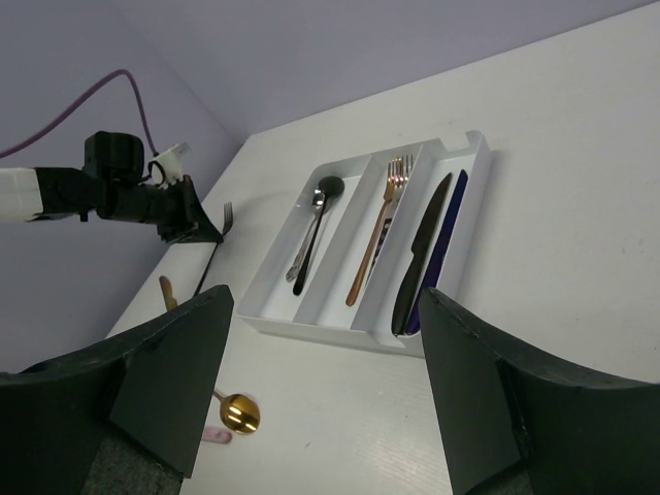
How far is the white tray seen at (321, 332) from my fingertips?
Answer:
11 inches
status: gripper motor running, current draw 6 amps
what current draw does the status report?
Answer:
6 amps
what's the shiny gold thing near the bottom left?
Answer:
a gold spoon
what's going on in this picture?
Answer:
a robot's wrist camera looks over a white divided tray of sorted cutlery, with another robot arm and some loose utensils off to the left.
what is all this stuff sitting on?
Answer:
a plain white tabletop
